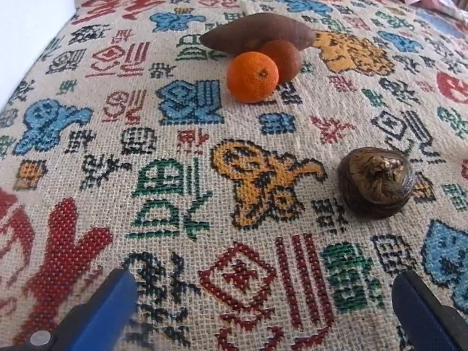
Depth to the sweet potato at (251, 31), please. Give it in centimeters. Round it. 21 cm
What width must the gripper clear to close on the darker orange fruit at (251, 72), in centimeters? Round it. 3 cm
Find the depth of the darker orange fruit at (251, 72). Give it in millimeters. 179 mm
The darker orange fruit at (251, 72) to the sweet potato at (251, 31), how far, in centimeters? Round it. 6 cm
